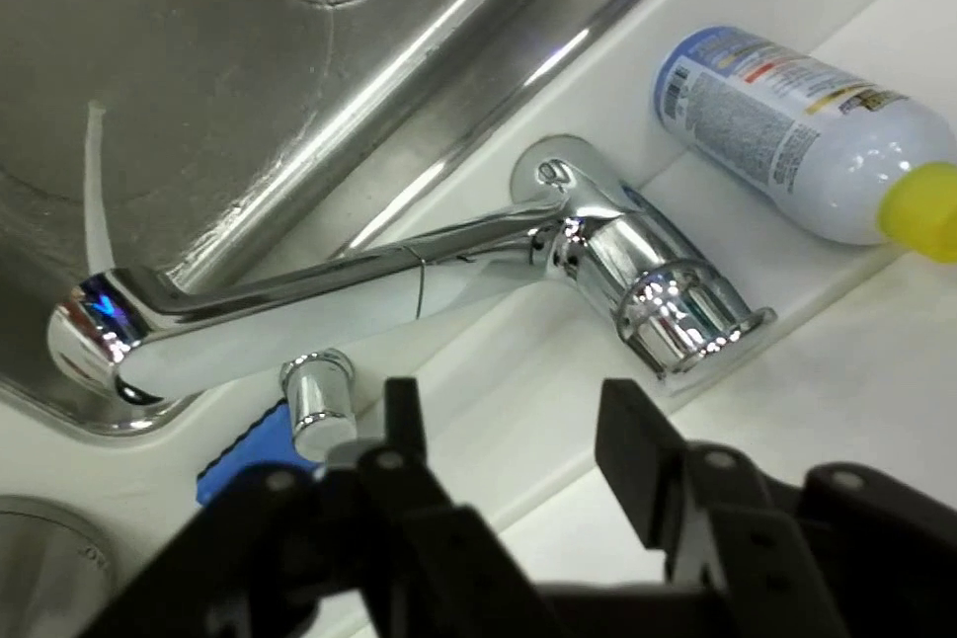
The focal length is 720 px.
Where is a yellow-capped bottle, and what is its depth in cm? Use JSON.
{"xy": [806, 138], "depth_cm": 31.4}
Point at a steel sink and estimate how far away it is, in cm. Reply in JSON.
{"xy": [194, 96], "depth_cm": 52.3}
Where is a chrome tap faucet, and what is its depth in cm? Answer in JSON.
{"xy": [381, 292], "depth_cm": 32.3}
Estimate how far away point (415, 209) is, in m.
0.460
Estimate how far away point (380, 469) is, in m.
0.123
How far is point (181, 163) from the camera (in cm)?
54.8
